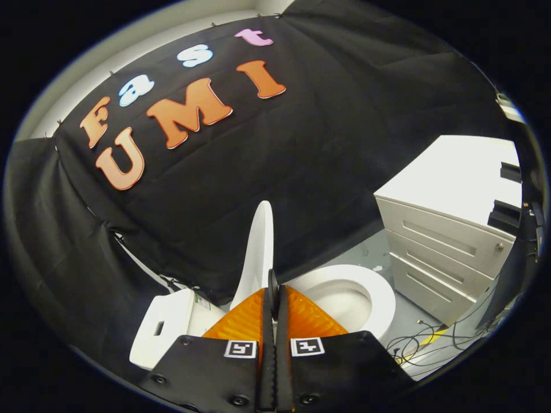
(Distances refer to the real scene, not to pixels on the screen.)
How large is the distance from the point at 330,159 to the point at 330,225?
468 millimetres

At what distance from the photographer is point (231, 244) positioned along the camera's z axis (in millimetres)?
1065

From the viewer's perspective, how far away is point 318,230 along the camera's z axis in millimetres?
1145

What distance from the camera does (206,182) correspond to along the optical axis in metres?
0.897

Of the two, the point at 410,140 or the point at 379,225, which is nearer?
the point at 410,140

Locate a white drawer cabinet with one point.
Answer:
[441, 246]

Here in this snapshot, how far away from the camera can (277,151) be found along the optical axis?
0.912 meters

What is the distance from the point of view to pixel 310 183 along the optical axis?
3.309ft

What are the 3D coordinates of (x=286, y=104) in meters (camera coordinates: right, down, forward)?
(0.055, -0.607, 0.836)

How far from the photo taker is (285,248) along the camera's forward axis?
1.150 meters

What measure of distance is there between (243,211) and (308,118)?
0.669m

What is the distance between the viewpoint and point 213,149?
846mm

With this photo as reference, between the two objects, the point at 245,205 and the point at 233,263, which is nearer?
the point at 245,205

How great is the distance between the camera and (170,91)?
2.233 feet

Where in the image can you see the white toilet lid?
[258,252]

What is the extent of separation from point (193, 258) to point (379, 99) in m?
1.637

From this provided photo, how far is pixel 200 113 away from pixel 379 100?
3.351 feet

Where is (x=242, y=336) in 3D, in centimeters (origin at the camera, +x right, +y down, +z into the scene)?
(-1.7, 7.4, 7.1)

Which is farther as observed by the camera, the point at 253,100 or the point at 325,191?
the point at 325,191

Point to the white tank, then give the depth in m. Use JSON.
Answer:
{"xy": [168, 324], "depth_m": 0.336}
